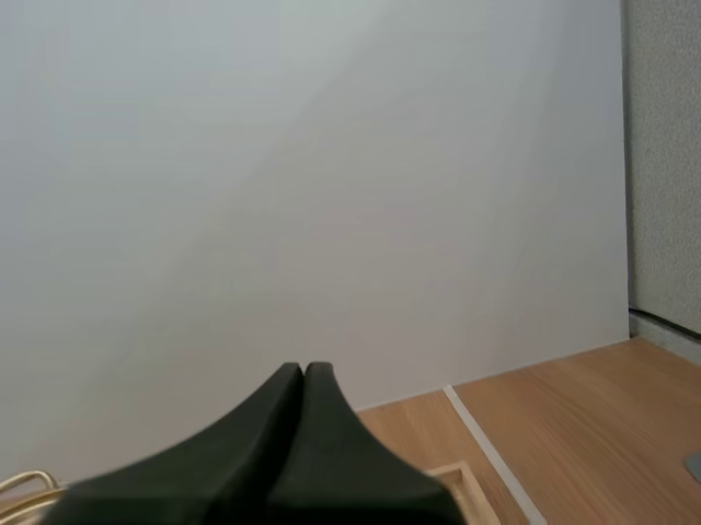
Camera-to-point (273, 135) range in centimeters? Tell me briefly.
43.0cm from the camera.
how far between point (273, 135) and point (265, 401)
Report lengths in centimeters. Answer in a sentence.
They're about 38.5cm apart.
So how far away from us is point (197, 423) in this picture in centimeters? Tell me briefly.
About 50.9cm from the camera.
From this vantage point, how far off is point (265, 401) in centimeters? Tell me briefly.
8.7cm, roughly.
